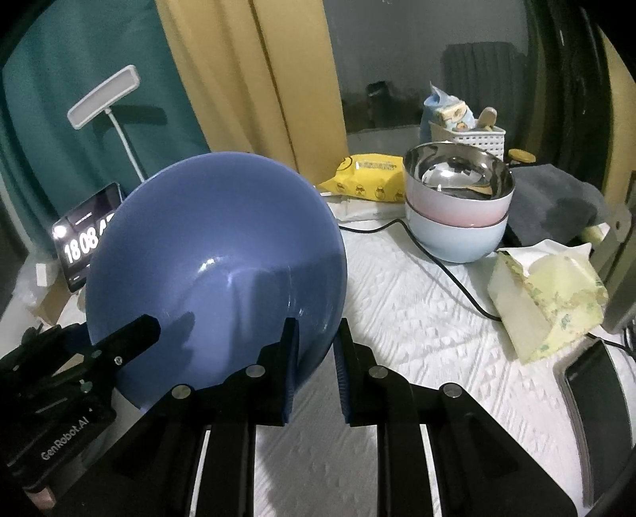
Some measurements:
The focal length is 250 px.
[INFO] pixel (117, 301) depth (cm): 12.9
[INFO] far object pixel (220, 264) vs pixel (322, 232): pixel (220, 264)
[INFO] pixel (452, 144) z-depth (cm): 22.1
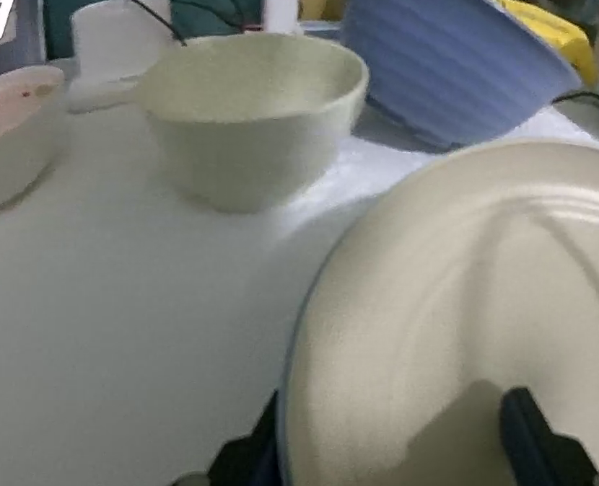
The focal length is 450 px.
[INFO] pixel (301, 407) depth (cm): 9.6
[INFO] far object pixel (276, 241) vs pixel (432, 279): pixel (276, 241)
[INFO] pixel (65, 445) z-depth (cm): 14.3
